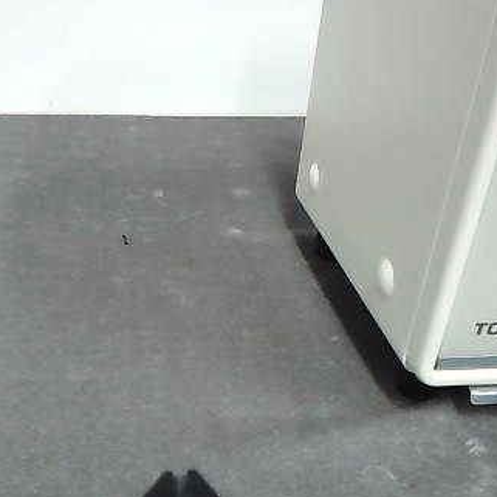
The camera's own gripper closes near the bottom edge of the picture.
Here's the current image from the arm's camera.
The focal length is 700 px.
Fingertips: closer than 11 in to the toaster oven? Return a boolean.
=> True
